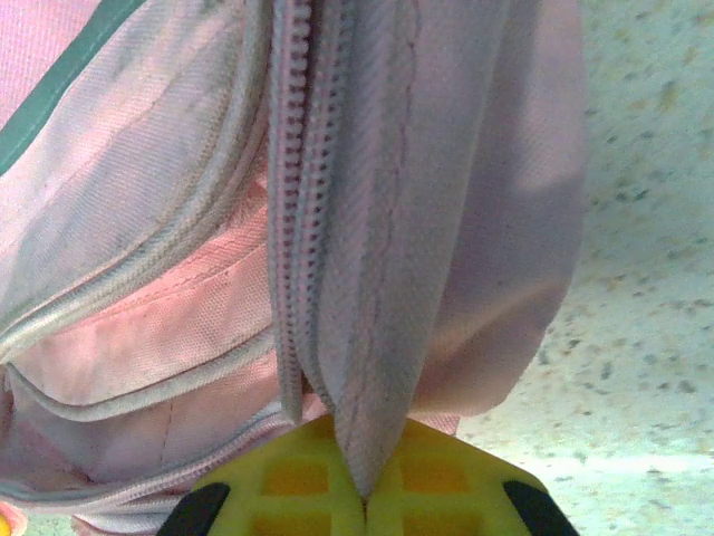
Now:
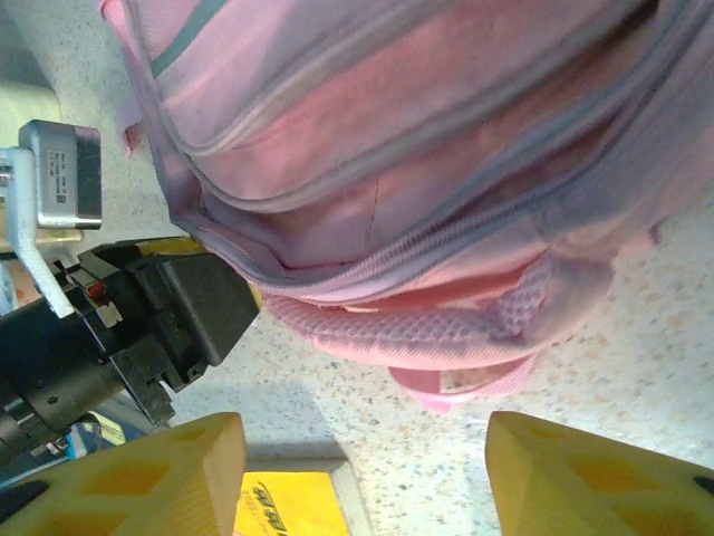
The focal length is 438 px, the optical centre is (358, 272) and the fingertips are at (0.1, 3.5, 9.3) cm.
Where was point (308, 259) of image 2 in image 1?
[113, 471]
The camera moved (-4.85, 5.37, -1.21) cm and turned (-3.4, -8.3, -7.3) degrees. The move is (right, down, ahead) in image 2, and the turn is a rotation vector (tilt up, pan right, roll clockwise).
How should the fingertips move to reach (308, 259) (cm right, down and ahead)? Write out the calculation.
In image 1: (113, 471)
Lens distortion: small
Without the rotation = (113, 471) rotated by (3.4, 8.3, 7.3) degrees = (176, 403)
Shift in y = 403 - 259 = 144 px
Pixels from centre = 403 - 272 = 131 px
Depth = (focal length × move down - pixels from centre × move ahead) / shift = (438 × 5.37 - 131 × (-1.21)) / 144 = (2352.06 - (-158.51)) / 144 = 2510.57 / 144 = 17.4 cm
Right of the camera = (x - centre x) × depth / focal length = (308 - 358) × 17.4 / 438 = -2.0 cm
Down from the camera = (y - centre y) × depth / focal length = (259 - 272) × 17.4 / 438 = -0.5 cm
From the fingertips = (right, down, depth) - fingertips = (-2.0, -0.5, 17.4) - (0.1, 3.5, 9.3) = (-2.1, -4.0, 8.1) cm
Between the fingers? no
